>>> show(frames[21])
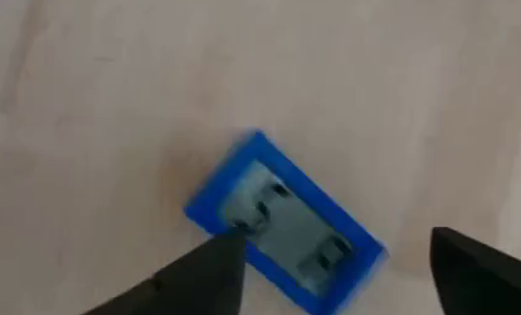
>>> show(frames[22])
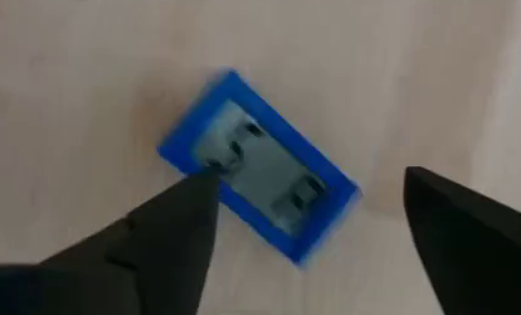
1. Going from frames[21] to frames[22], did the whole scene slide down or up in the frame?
Up.
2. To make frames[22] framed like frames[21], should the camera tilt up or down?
Up.
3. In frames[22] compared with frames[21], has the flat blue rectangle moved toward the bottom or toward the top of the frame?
Toward the top.
